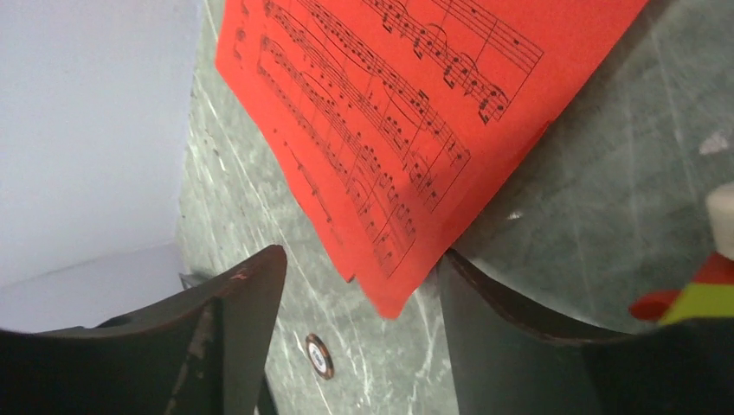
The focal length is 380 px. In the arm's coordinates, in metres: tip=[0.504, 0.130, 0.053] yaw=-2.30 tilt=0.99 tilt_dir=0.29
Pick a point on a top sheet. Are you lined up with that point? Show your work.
Top sheet: pixel (403, 95)
Spot straight below the gripper: (421, 228)
Offset right in the image ≈ -0.014 m
Offset up in the image ≈ 0.056 m
Image right, in the arm's axes = (cos(yaw), sin(yaw)) = (cos(-2.30), sin(-2.30)) = (-0.666, -0.746)
Image up, in the arm's axes = (-sin(yaw), cos(yaw)) = (0.746, -0.666)
Move = offset right · image right + offset up · image up = -0.014 · (-0.666, -0.746) + 0.056 · (0.746, -0.666) = (0.051, -0.027) m
New position = tip + move = (0.504, 0.130) + (0.051, -0.027) = (0.555, 0.103) m
Distance to move = √(0.051² + (-0.027)²) = 0.058 m
Lined up (within 0.02 m)? 0.058 ≥ 0.02, so no
